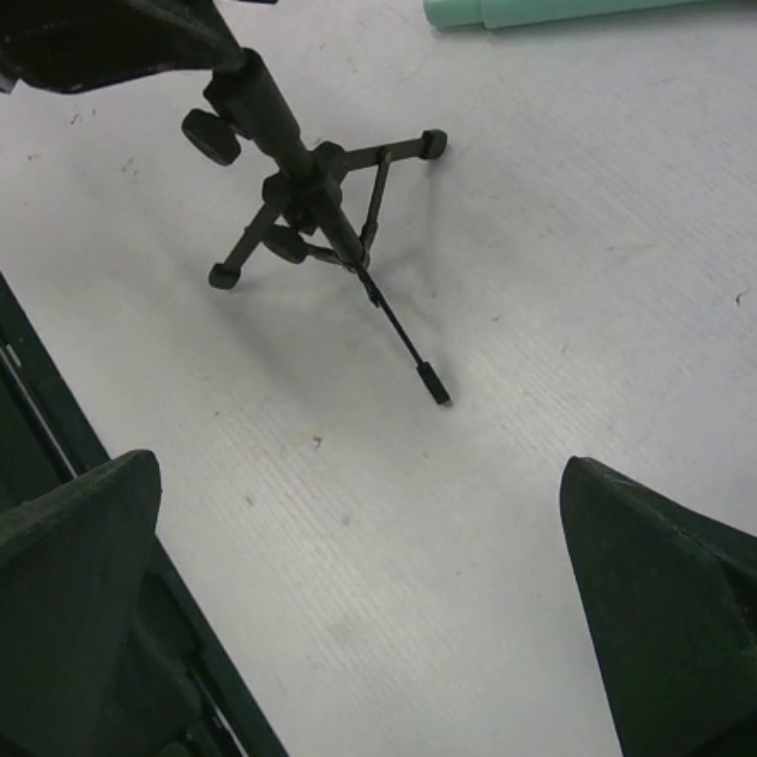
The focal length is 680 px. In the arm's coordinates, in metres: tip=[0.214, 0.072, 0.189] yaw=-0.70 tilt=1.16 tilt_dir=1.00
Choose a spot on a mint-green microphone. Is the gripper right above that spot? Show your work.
Mint-green microphone: at (495, 4)
Spot straight below the gripper: (478, 530)
Gap right in the image ~ 0.026 m
Gap up in the image ~ 0.290 m
Image right, in the arm's axes = (cos(yaw), sin(yaw)) = (cos(-0.70), sin(-0.70)) = (0.765, -0.644)
Image up, in the arm's axes = (-sin(yaw), cos(yaw)) = (0.644, 0.765)
Move = gap right * image right + gap up * image up = 0.026 * (0.765, -0.644) + 0.290 * (0.644, 0.765) = (0.207, 0.205) m
Goal = tip + move = (0.214, 0.072) + (0.207, 0.205) = (0.421, 0.277) m
Length of the move = sqrt(0.207**2 + 0.205**2) = 0.291 m
Lined up (within 0.02 m)? 0.291 >= 0.02, so no
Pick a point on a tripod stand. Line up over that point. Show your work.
Tripod stand: at (244, 95)
Spot straight below the gripper: (478, 530)
Gap right in the image ~ -0.055 m
Gap up in the image ~ 0.143 m
Image right, in the arm's axes = (cos(yaw), sin(yaw)) = (cos(-0.70), sin(-0.70)) = (0.765, -0.644)
Image up, in the arm's axes = (-sin(yaw), cos(yaw)) = (0.644, 0.765)
Move = gap right * image right + gap up * image up = -0.055 * (0.765, -0.644) + 0.143 * (0.644, 0.765) = (0.050, 0.145) m
Goal = tip + move = (0.214, 0.072) + (0.050, 0.145) = (0.264, 0.217) m
Length of the move = sqrt(0.050**2 + 0.145**2) = 0.153 m
Already lined up (within 0.02 m)? 0.153 >= 0.02, so no
